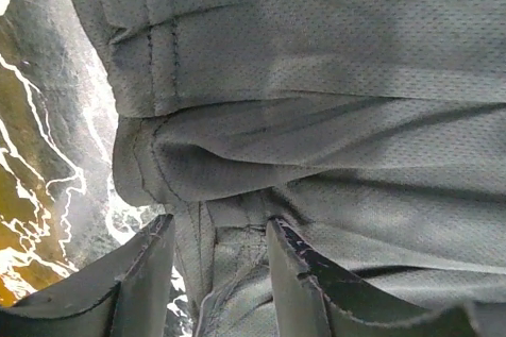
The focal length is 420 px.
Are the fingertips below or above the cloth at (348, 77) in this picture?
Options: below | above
below
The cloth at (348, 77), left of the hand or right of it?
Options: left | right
right
